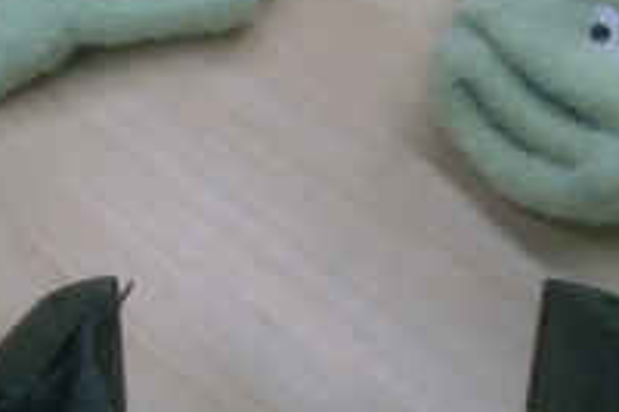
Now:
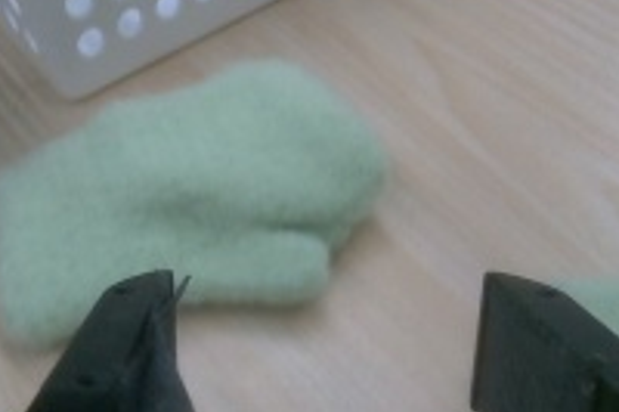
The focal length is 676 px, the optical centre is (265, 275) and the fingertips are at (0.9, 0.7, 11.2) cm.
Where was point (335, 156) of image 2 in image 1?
out of view
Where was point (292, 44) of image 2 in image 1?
out of view
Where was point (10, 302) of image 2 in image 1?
out of view
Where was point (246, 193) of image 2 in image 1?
out of view
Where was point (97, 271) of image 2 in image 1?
[28, 12]
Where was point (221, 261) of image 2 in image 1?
out of view
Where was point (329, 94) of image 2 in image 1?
out of view
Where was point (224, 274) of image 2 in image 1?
[155, 5]
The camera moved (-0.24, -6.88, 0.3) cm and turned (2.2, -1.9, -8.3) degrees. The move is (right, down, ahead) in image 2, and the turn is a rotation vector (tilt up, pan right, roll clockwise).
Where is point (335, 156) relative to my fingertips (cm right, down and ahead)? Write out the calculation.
Same point in image 1: out of view, so can't triangulate
Estimated depth ≈ 18.7 cm
Right of the camera = (x − centre x) × depth ÷ focal length = (335 − 265) × 18.7 ÷ 676 = 1.9 cm
Down from the camera = (y − centre y) × depth ÷ focal length = (156 − 275) × 18.7 ÷ 676 = -3.3 cm
From the fingertips = (right, down, depth) − fingertips = (1.9, -3.3, 18.7) − (0.9, 0.7, 11.2) = (1.0, -4.0, 7.5) cm
If I closed now, would that point be between the fingertips? no
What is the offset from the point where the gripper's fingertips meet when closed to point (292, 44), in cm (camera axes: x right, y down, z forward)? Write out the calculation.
Same point in image 1: out of view, so can't triangulate
Estimated depth ≈ 24.5 cm
Right of the camera = (x − centre x) × depth ÷ focal length = (292 − 265) × 24.5 ÷ 676 = 1.0 cm
Down from the camera = (y − centre y) × depth ÷ focal length = (44 − 275) × 24.5 ÷ 676 = -8.4 cm
From the fingertips = (right, down, depth) − fingertips = (1.0, -8.4, 24.5) − (0.9, 0.7, 11.2) = (0.1, -9.1, 13.3) cm
If I closed now, would that point be between the fingertips? no
